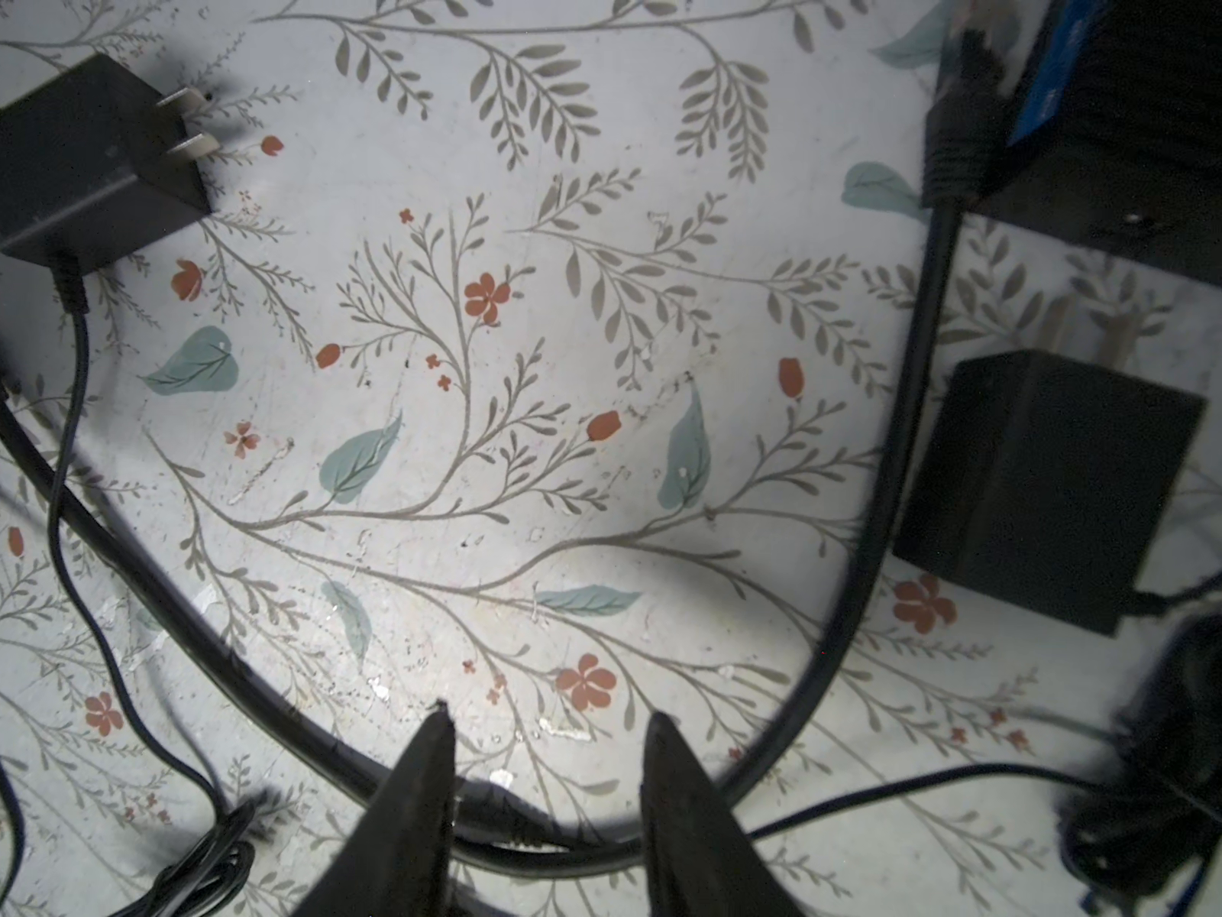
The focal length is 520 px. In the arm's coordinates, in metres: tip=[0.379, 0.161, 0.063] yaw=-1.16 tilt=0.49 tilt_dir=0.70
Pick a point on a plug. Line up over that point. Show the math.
Plug: at (88, 183)
Going straight down, the gripper lands at: (571, 636)
Offset right in the image ≈ -0.127 m
Offset up in the image ≈ 0.116 m
Image right, in the arm's axes = (cos(yaw), sin(yaw)) = (cos(-1.16), sin(-1.16)) = (0.399, -0.917)
Image up, in the arm's axes = (-sin(yaw), cos(yaw)) = (0.917, 0.399)
Move = offset right × image right + offset up × image up = -0.127 × (0.399, -0.917) + 0.116 × (0.917, 0.399) = (0.056, 0.163) m
Goal = tip + move = (0.379, 0.161) + (0.056, 0.163) = (0.435, 0.324) m
Distance to move = √(0.056² + 0.163²) = 0.172 m
Lined up before the move (within 0.02 m)? 0.172 ≥ 0.02, so no
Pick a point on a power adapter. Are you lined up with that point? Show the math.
Power adapter: at (1045, 479)
Going straight down, the gripper lands at: (571, 636)
Offset right in the image ≈ 0.099 m
Offset up in the image ≈ 0.044 m
Image right, in the arm's axes = (cos(yaw), sin(yaw)) = (cos(-1.16), sin(-1.16)) = (0.399, -0.917)
Image up, in the arm's axes = (-sin(yaw), cos(yaw)) = (0.917, 0.399)
Move = offset right × image right + offset up × image up = 0.099 × (0.399, -0.917) + 0.044 × (0.917, 0.399) = (0.080, -0.073) m
Goal = tip + move = (0.379, 0.161) + (0.080, -0.073) = (0.459, 0.088) m
Distance to move = √(0.080² + (-0.073)²) = 0.108 m
Lined up (within 0.02 m)? 0.108 ≥ 0.02, so no
